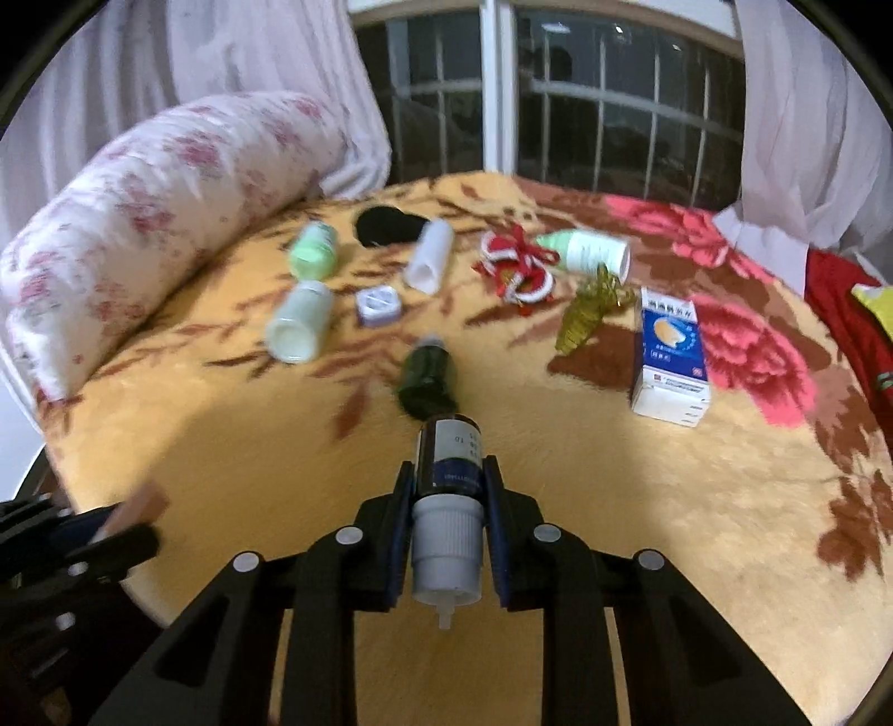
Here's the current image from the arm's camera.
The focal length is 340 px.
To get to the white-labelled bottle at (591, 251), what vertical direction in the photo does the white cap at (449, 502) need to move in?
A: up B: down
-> A
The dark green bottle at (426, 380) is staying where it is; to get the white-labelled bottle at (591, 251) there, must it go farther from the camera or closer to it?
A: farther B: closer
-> B
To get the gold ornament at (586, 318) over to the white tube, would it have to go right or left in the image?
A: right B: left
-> B
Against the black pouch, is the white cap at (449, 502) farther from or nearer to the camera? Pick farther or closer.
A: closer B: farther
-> A
